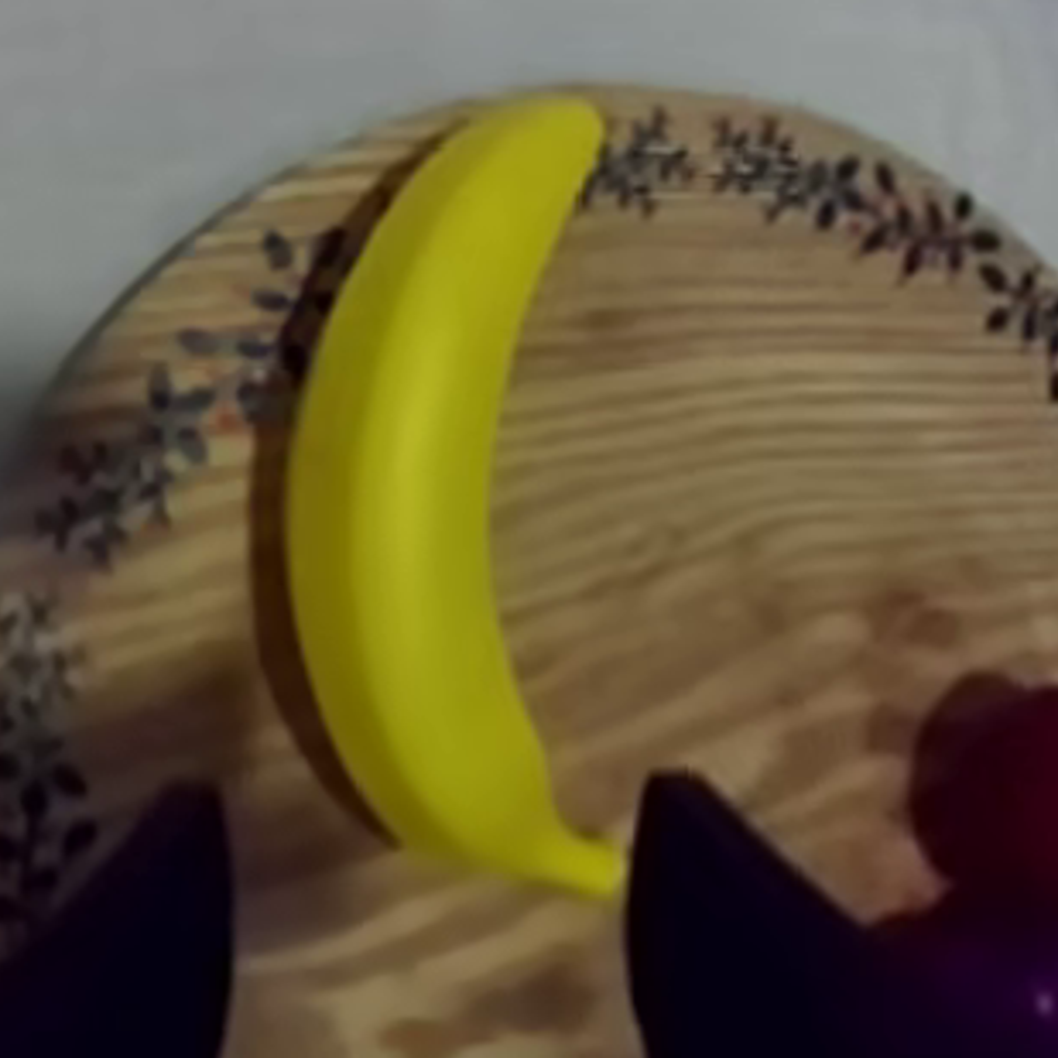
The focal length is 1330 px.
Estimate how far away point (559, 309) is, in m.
0.27
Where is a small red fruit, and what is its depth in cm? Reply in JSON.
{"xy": [1042, 820], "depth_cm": 26.3}
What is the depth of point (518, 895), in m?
0.27
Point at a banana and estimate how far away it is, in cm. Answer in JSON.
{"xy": [409, 368], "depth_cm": 22.2}
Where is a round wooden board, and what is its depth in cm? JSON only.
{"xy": [840, 508], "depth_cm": 29.3}
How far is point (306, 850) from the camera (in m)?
0.26
